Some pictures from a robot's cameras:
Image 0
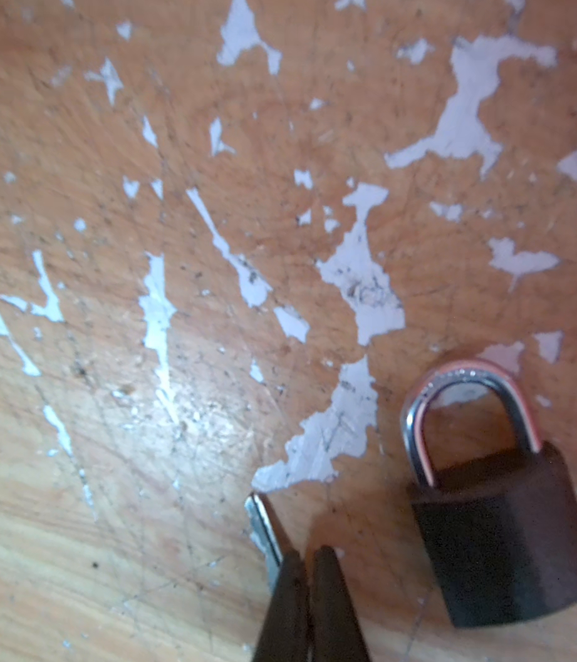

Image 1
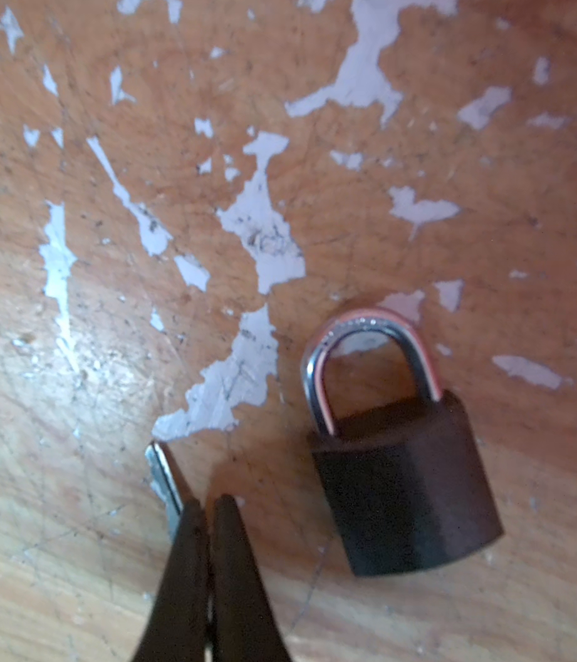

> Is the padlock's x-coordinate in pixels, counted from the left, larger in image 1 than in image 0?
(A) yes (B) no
(B) no
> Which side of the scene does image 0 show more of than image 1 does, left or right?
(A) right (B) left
(B) left
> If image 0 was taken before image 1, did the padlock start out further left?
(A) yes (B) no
(B) no
